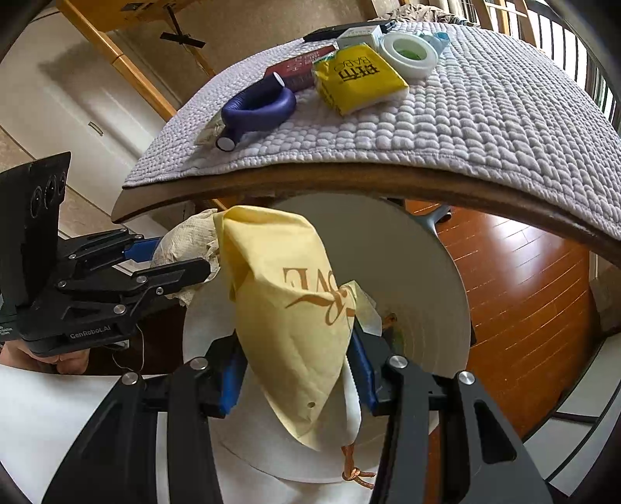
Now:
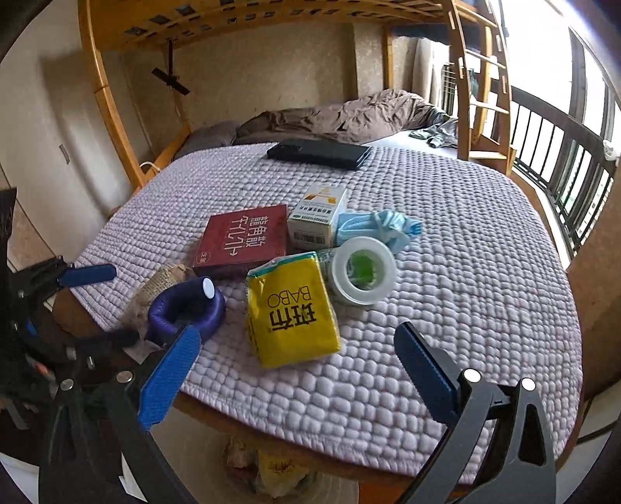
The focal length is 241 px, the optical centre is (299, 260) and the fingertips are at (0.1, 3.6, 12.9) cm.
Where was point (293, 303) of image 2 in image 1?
[357, 65]
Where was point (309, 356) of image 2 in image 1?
[382, 95]
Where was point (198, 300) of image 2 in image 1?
[268, 96]
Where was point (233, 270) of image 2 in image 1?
[297, 84]
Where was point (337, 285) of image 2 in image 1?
[389, 55]
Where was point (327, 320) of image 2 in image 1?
[389, 70]
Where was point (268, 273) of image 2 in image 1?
[329, 59]
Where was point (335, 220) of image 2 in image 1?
[376, 36]
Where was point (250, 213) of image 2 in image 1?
[303, 55]
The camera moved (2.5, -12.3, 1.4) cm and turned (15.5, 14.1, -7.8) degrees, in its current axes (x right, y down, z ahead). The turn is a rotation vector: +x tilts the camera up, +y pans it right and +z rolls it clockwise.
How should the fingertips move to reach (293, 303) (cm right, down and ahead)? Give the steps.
In image 1: (357, 65)
Lens distortion: too large to triangulate
Depth ≈ 15.3 cm
Right of the camera = (x − centre x) × depth / focal length = (293 − 299) × 15.3 / 241 = -0.4 cm
Down from the camera = (y − centre y) × depth / focal length = (303 − 260) × 15.3 / 241 = 2.7 cm
From the fingertips = (right, down, depth) − fingertips = (-0.4, 2.7, 15.3) − (0.1, 3.6, 12.9) = (-0.5, -0.9, 2.4) cm
Between the fingers? no
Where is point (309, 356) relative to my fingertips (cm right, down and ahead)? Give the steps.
In image 1: (382, 95)
Lens distortion: too large to triangulate
Depth ≈ 14.1 cm
Right of the camera ≈ 0.7 cm
Down from the camera ≈ 5.9 cm
From the fingertips = (right, down, depth) − fingertips = (0.7, 5.9, 14.1) − (0.1, 3.6, 12.9) = (0.6, 2.3, 1.2) cm
Between the fingers? no
